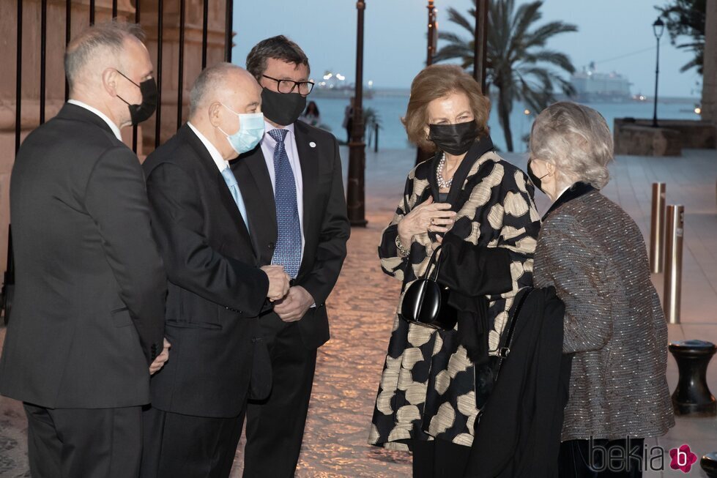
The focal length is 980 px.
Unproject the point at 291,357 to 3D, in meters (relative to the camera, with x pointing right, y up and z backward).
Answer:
(-0.27, -0.48, -4.01)

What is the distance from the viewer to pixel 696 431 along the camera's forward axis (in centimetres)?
566

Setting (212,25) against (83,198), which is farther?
(212,25)

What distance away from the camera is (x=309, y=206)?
4.05m

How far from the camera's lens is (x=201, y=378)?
3402mm

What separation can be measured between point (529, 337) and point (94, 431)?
146 cm

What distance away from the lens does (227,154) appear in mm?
3551

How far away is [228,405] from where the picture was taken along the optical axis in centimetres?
347

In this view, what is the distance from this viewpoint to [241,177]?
3865 mm

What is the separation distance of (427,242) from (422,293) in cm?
34

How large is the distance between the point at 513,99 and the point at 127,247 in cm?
3727

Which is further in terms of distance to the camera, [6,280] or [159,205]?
[6,280]

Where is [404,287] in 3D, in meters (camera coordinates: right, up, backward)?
(0.18, -0.19, -3.92)

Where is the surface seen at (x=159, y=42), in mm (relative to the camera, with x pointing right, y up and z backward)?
(-1038, 1027, -5133)

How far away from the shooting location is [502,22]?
3769 centimetres

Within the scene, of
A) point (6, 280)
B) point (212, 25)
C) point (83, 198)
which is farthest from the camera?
point (212, 25)

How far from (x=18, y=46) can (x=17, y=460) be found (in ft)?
7.63

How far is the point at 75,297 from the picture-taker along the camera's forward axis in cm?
299

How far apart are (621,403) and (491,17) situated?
3579 cm

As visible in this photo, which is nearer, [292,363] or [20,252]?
[20,252]

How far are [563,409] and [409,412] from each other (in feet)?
2.29

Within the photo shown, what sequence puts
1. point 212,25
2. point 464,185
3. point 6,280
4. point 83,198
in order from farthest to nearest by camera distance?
point 212,25, point 6,280, point 464,185, point 83,198

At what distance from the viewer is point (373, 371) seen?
6.73 m
